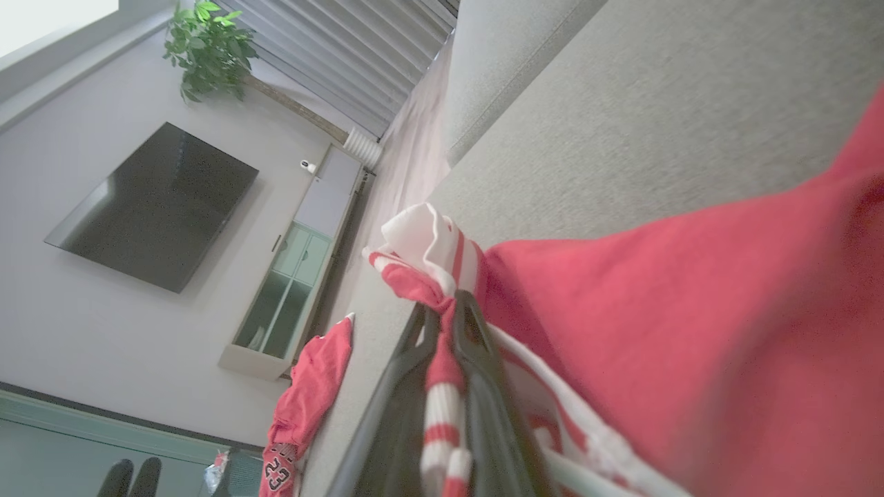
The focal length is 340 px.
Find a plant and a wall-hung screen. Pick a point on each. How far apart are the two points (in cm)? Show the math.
Plant: at (208, 48), depth ≈ 276.9 cm
Wall-hung screen: at (152, 208), depth ≈ 220.1 cm
Difference in the image plane ≈ 146.5 cm
Depth difference = 276.9 - 220.1 = 56.8 cm
Distance = sqrt(difference in the image plane^2 + depth difference^2) = sqrt(146.5^2 + 56.8^2) = 157.1 cm
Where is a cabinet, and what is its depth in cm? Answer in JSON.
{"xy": [291, 277], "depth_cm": 228.9}
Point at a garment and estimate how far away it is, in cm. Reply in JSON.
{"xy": [656, 332], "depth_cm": 10.6}
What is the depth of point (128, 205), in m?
2.117
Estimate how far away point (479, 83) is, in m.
0.559
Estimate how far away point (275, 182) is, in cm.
296.2
